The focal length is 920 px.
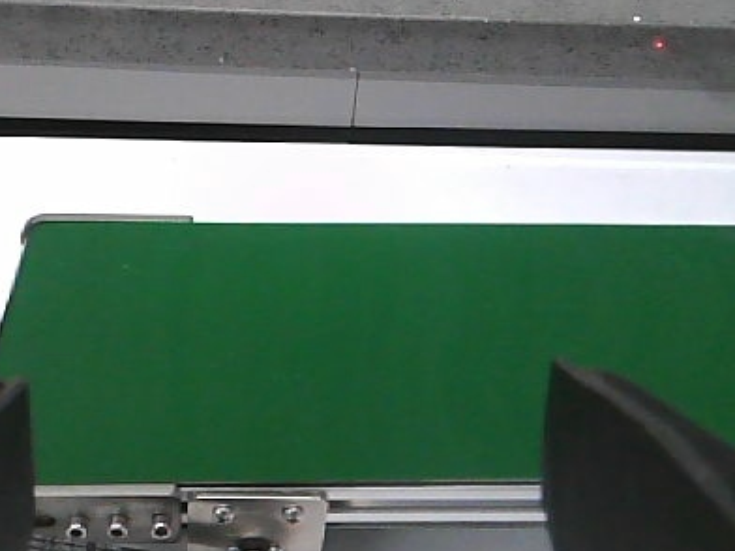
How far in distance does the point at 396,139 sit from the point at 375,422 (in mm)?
321

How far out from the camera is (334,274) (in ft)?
1.356

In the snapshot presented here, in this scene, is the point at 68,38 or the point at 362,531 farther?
the point at 68,38

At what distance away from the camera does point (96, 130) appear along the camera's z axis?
606mm

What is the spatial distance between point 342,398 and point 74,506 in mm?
106

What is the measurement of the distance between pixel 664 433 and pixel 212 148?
21.09 inches

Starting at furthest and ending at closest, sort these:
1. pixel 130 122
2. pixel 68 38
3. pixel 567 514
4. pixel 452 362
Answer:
pixel 130 122 > pixel 68 38 > pixel 452 362 > pixel 567 514

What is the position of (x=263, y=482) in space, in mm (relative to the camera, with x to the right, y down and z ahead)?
(-37, 72, 324)

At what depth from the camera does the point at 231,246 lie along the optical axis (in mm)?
421

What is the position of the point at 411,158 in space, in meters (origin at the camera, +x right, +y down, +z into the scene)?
(0.030, -0.079, 0.619)

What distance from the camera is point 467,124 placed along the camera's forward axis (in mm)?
634

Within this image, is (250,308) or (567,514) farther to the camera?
(250,308)

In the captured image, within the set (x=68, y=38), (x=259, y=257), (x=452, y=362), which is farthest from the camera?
(x=68, y=38)

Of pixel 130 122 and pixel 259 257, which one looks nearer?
pixel 259 257

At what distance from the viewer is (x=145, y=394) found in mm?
348

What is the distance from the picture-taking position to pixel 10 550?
10.1 centimetres

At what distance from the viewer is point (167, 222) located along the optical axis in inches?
16.89

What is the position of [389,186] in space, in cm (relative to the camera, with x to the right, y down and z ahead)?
(1.4, -5.7, 59.2)

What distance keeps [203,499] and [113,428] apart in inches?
1.75

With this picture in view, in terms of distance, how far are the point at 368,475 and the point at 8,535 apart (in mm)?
237

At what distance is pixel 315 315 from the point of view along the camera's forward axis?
392 mm

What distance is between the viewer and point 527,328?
0.399m

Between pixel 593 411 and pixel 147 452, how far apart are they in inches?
9.80
